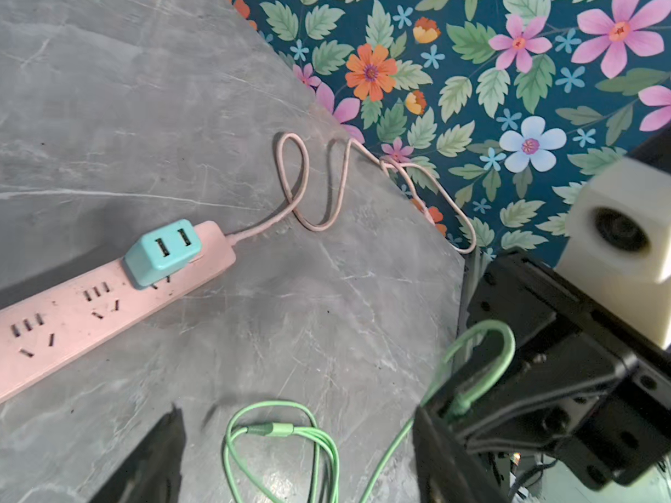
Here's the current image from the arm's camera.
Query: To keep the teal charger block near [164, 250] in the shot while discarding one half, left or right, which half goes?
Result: Right.
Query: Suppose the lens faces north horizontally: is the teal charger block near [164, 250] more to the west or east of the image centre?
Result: West.
